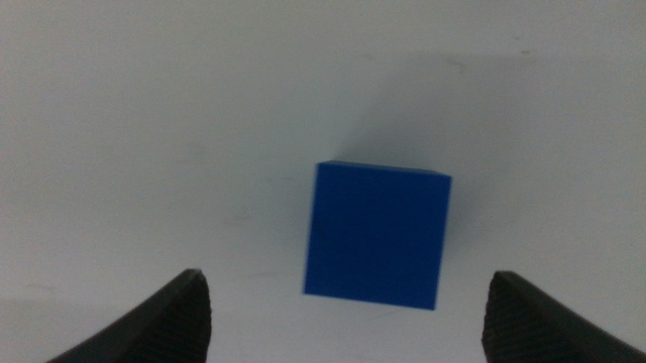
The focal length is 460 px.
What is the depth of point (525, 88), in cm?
20.1
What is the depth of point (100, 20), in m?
0.224
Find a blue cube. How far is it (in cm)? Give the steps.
Position in the image: (378, 234)
Endpoints: (368, 302), (385, 167)
Size in pixels = √((385 - 368)² + (302 - 167)²) = 136 px
Physical size ≈ 4.8 cm
Depth = focal length × physical size / size in pixels = 460 × 4.8 / 136 = 16.2 cm
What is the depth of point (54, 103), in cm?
22.8
